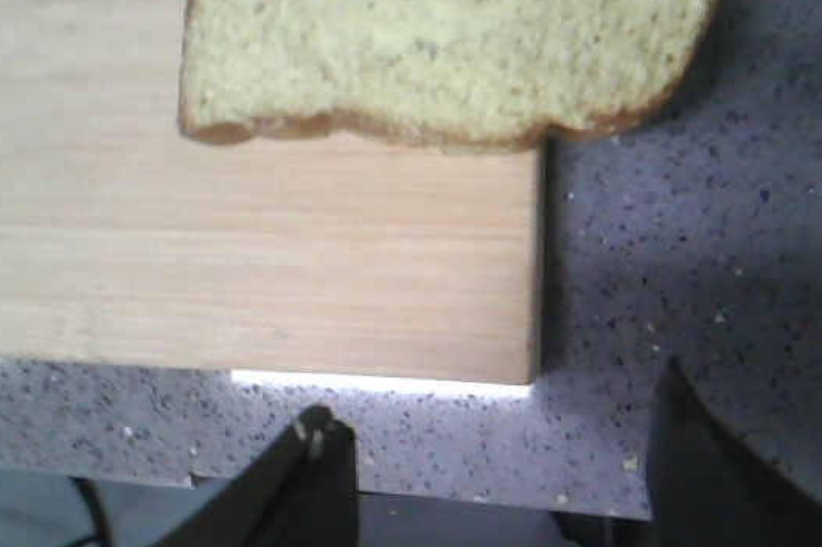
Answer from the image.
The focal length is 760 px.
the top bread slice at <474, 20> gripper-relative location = Left by 6mm, up by 56mm, forward by 108mm.
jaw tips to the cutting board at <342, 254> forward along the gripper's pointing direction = 110mm.
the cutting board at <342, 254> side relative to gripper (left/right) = Left.
